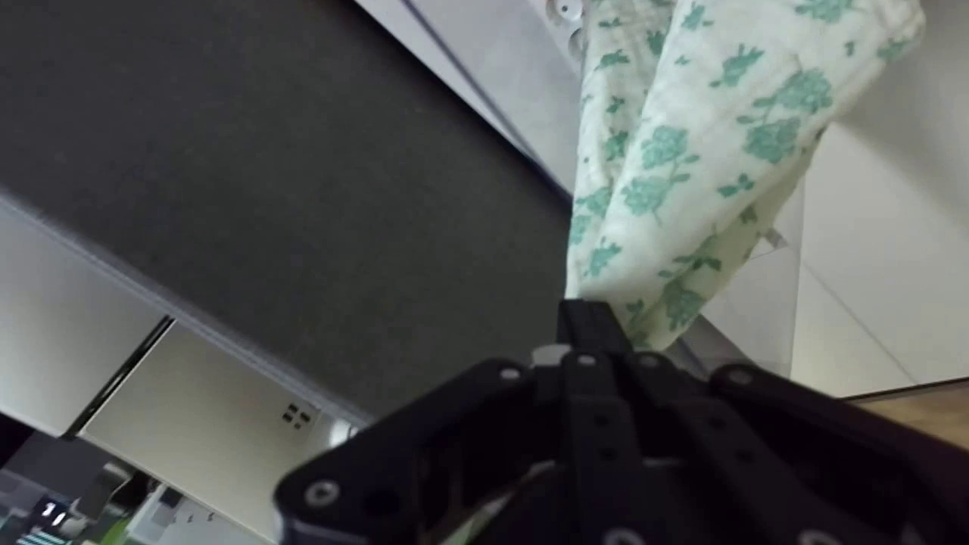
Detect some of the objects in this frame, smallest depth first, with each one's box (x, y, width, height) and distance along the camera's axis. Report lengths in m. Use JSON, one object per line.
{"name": "white cabinet", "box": [0, 198, 164, 239], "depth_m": 0.639}
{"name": "white cabinet", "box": [80, 323, 266, 217], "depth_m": 0.694}

